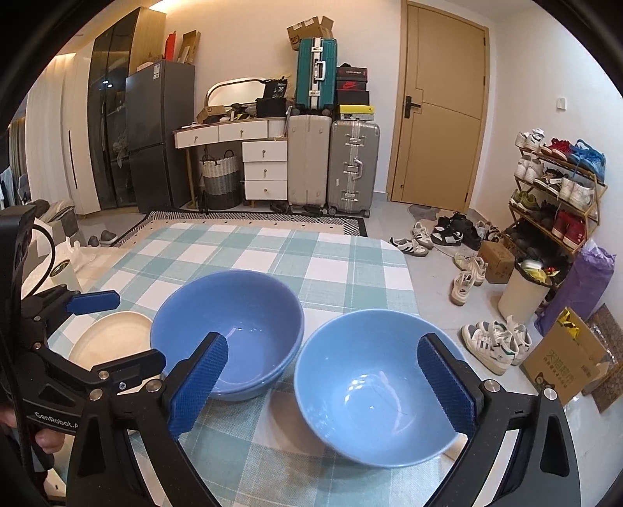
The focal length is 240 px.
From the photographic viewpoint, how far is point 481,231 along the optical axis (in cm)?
181.8

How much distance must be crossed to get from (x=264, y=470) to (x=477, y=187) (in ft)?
10.513

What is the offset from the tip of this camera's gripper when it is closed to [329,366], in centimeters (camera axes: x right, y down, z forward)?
(0.7, 7.9, 14.0)

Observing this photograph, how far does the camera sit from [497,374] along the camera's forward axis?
0.826m

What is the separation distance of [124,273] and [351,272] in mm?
561

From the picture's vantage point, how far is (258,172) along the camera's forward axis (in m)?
1.938

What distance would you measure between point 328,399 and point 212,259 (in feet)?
1.373

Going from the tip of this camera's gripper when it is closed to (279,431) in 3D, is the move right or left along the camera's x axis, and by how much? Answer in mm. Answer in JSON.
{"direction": "left", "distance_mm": 54}

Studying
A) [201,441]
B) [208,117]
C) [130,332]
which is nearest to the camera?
[201,441]

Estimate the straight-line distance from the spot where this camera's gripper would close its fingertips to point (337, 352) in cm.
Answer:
16.2

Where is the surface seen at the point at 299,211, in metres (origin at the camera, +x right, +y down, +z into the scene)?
(-0.211, -0.520, 2.095)

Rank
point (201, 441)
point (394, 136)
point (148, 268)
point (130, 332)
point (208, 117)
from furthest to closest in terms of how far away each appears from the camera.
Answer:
point (394, 136) > point (208, 117) > point (148, 268) > point (130, 332) > point (201, 441)

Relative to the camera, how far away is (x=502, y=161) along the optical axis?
1.886m

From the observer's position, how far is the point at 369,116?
5.531 ft

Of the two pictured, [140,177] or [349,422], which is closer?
[349,422]

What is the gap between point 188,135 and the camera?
1.680 metres

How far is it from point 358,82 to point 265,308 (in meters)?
2.083

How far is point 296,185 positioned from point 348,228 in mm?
603

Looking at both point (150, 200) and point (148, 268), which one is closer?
point (148, 268)

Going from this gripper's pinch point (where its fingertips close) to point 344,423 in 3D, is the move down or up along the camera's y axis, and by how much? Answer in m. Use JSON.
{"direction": "down", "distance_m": 0.142}

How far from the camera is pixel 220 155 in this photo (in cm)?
201.8

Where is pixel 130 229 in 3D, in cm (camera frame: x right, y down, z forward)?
(-186.3, -38.7, 172.3)

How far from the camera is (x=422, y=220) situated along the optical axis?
2154 mm

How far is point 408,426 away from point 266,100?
2.196m

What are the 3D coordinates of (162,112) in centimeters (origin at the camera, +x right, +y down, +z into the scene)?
(-151.3, -148.0, 147.8)

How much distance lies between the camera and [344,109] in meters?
1.650

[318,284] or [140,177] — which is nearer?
[318,284]
